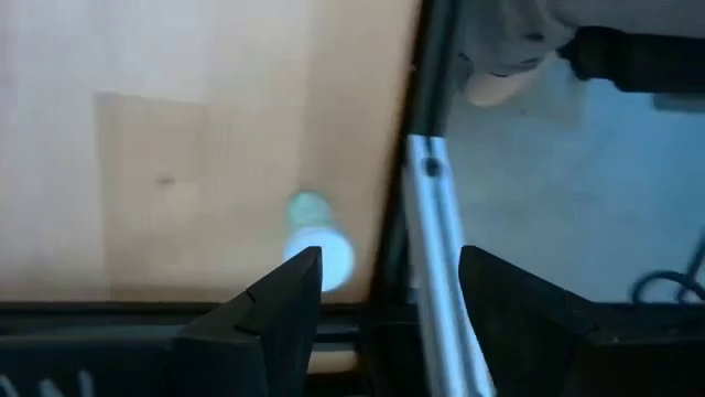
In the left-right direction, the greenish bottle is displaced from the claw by 26 mm left.
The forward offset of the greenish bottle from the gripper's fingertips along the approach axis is 27 mm.
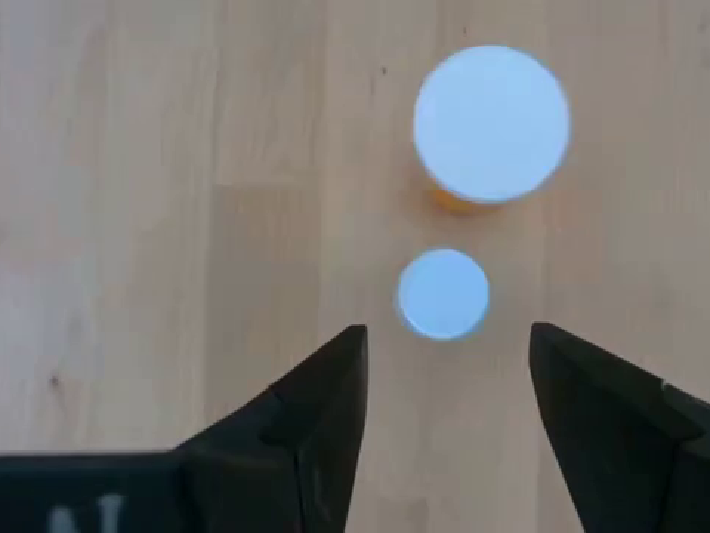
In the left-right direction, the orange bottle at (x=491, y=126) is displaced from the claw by 12 mm right.
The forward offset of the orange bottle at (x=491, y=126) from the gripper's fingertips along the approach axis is 44 mm.
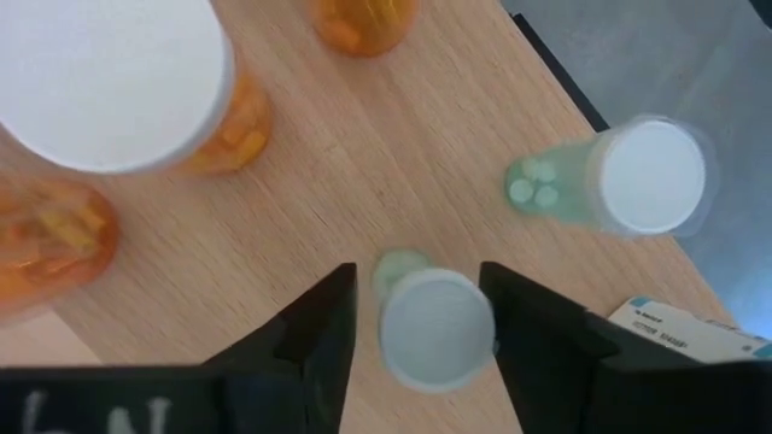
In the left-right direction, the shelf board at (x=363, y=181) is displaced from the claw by 19 mm left.
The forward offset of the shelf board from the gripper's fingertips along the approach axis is 43 mm.
